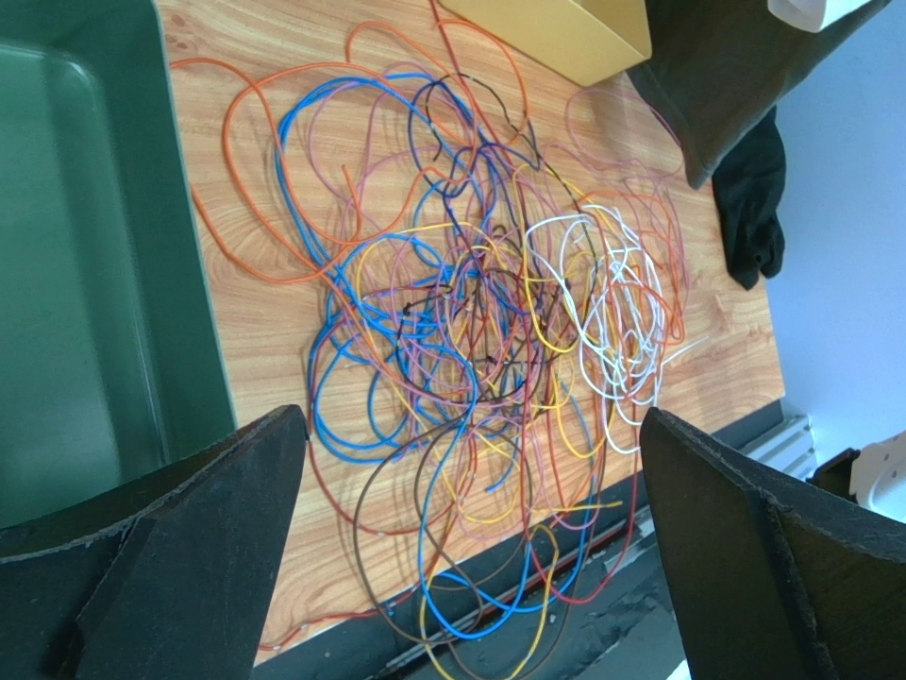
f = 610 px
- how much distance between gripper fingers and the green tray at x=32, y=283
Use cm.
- 17.4 cm.
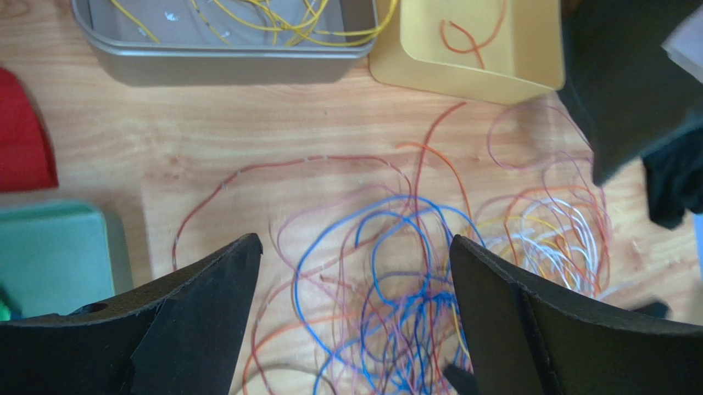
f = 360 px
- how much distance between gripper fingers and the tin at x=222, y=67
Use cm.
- 16.8 cm.
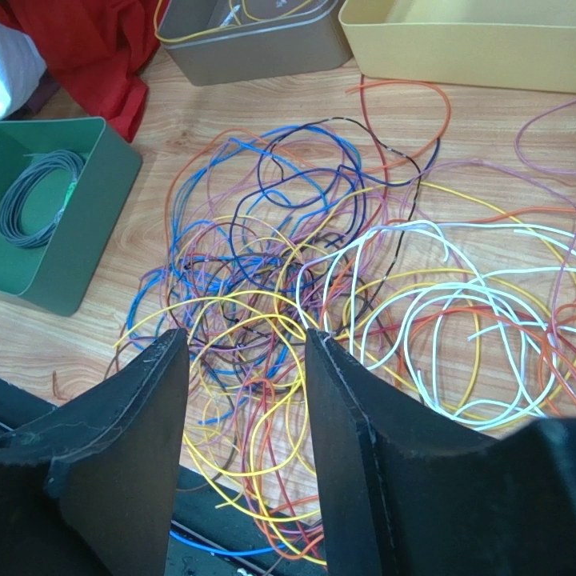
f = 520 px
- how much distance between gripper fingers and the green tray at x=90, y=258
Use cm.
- 36.1 cm.
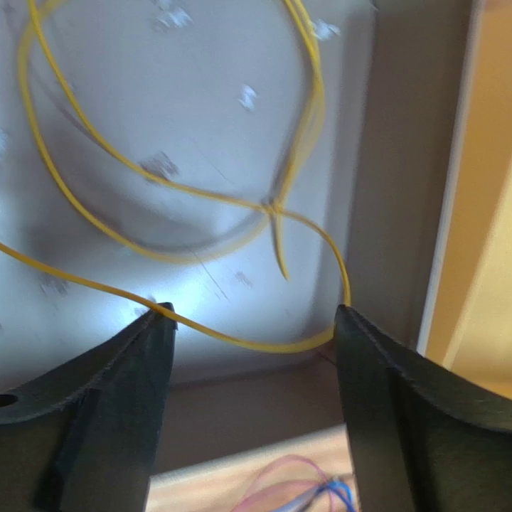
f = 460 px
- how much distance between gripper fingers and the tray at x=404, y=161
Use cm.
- 9.8 cm.
